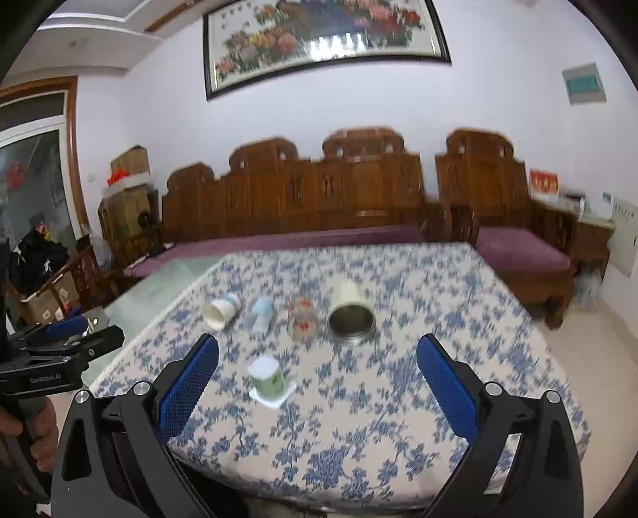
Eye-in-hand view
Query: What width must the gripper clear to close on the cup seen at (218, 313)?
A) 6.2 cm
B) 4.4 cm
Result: A
